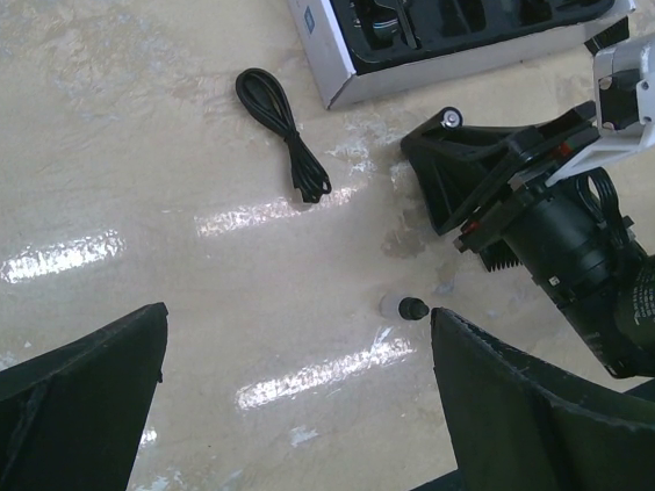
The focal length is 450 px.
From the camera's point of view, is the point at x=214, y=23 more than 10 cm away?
Yes
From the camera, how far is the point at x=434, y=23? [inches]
About 13.2 in
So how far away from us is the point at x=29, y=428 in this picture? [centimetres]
About 7.7 cm
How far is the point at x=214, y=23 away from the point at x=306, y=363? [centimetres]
About 26.4 cm
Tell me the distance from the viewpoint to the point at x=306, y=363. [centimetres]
About 33.5 cm
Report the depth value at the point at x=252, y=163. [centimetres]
About 33.6 cm
